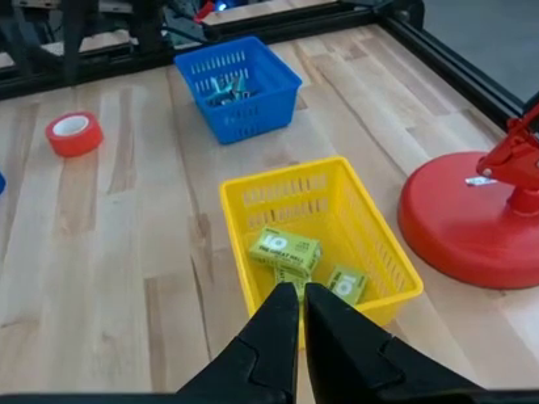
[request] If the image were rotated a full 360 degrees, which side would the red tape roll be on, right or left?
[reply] left
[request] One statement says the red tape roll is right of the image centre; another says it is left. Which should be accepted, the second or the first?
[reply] the second
